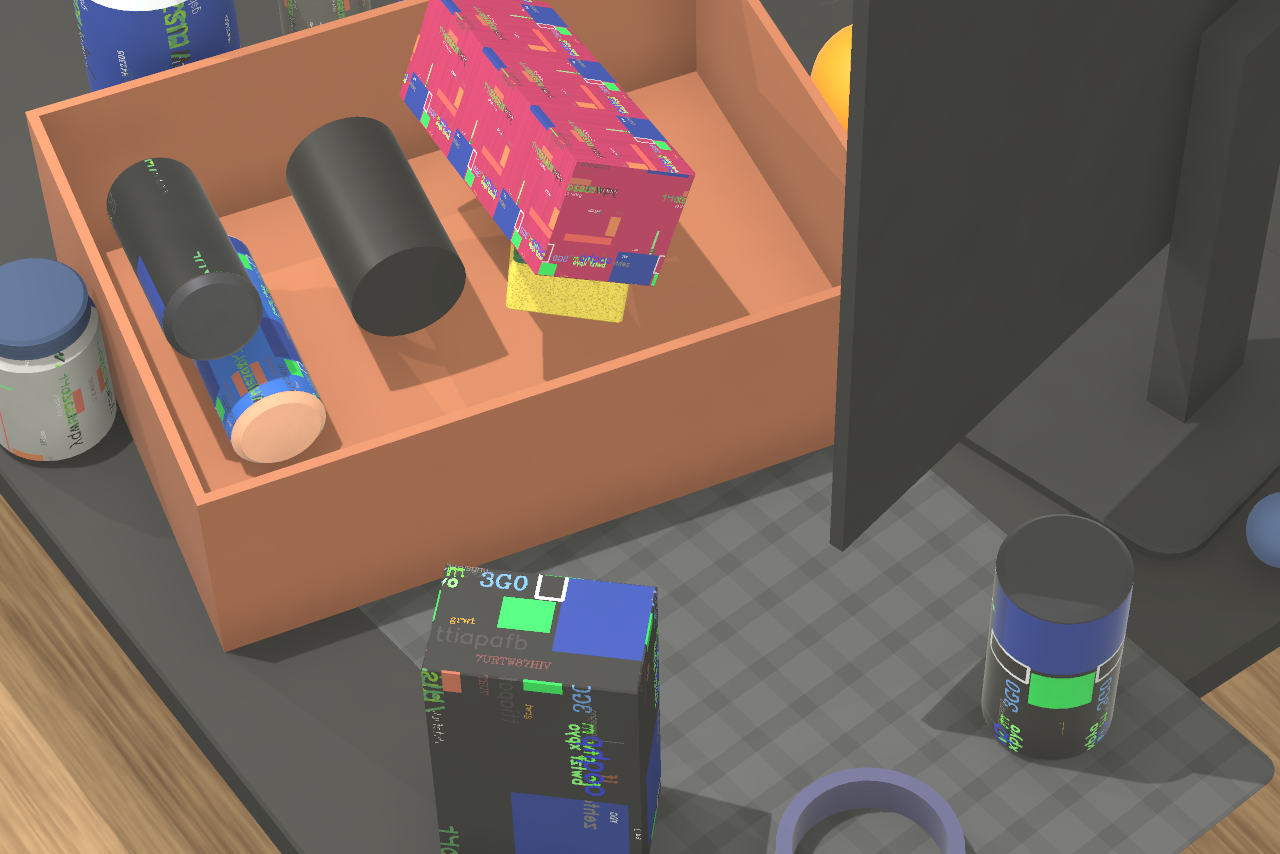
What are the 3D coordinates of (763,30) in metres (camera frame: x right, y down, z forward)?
(0.068, -0.220, 1.852)

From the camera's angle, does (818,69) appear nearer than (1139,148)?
No

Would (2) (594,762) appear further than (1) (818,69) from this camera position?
No

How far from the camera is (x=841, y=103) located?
190.8cm

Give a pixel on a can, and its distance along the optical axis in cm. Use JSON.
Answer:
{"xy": [1056, 636], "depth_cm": 159.0}

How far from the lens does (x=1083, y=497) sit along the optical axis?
1769 mm

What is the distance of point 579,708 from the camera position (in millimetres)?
1519

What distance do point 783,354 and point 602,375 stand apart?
0.345ft

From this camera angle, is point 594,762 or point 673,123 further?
point 673,123

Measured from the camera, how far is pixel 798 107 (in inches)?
72.32

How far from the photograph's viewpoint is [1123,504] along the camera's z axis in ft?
5.793

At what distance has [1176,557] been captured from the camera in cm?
175.0

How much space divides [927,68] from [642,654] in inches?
11.99

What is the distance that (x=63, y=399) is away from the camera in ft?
5.805

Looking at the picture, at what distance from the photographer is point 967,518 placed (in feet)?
5.819

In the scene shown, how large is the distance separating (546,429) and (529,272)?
111 millimetres

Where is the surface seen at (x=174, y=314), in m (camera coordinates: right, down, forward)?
(-0.239, -0.058, 1.720)

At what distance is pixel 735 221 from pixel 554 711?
0.471m
